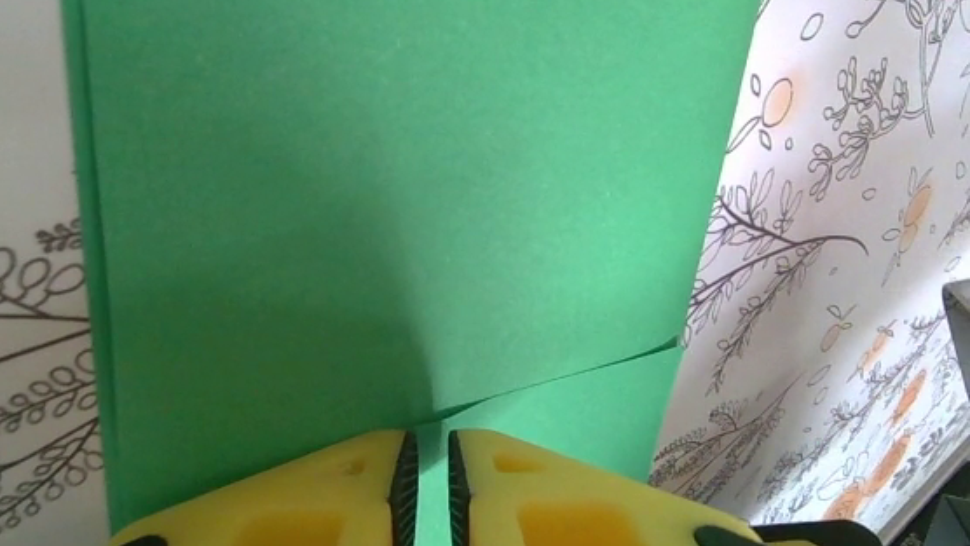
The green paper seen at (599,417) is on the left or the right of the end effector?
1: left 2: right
2: right
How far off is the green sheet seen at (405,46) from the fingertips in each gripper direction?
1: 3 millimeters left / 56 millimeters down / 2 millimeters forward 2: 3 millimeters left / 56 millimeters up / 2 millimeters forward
2: 3 millimeters left / 56 millimeters up / 2 millimeters forward
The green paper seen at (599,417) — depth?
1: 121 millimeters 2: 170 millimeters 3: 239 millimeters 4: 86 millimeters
1: 121 millimeters
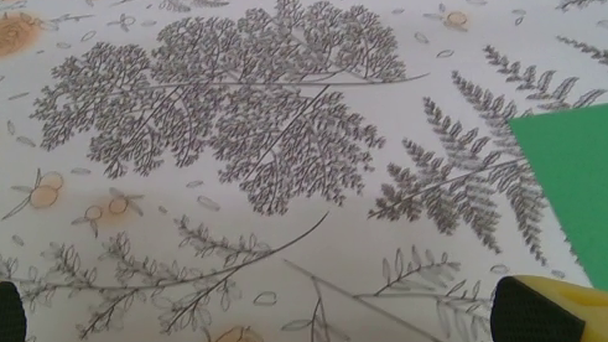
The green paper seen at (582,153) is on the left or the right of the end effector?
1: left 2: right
2: right
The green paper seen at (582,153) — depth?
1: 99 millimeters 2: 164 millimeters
2: 164 millimeters
